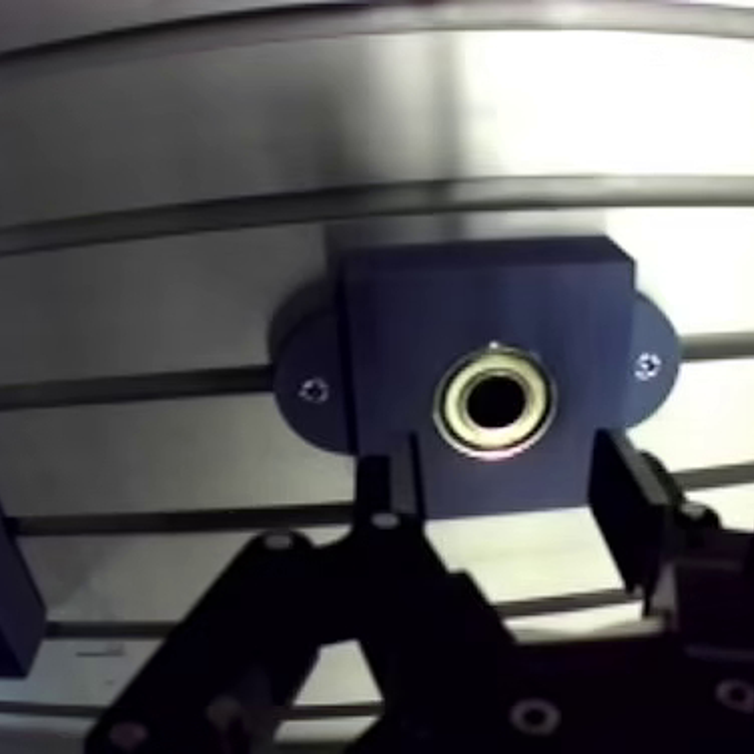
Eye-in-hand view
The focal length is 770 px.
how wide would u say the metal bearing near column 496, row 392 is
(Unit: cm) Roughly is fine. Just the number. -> 3
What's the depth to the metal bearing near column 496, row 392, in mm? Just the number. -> 201
